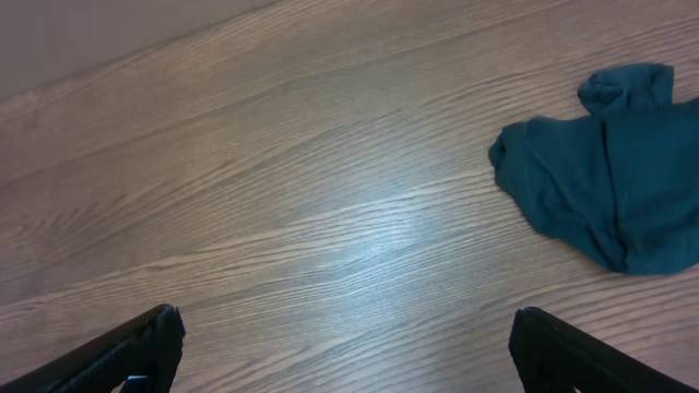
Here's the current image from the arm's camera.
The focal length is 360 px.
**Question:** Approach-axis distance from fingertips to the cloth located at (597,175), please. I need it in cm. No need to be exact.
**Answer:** 32

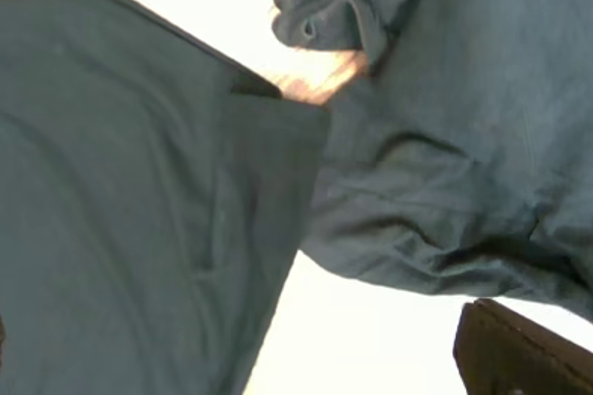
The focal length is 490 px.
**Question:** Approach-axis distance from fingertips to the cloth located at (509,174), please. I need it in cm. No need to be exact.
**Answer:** 18

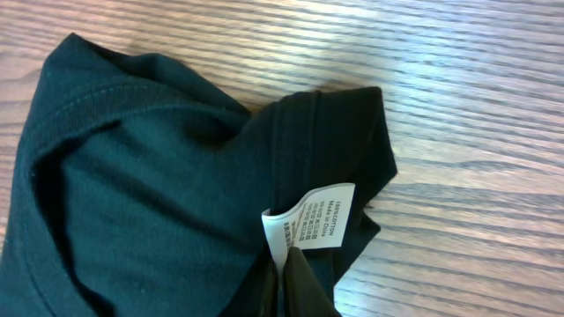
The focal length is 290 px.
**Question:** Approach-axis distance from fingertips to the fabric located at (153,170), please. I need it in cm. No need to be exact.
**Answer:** 3

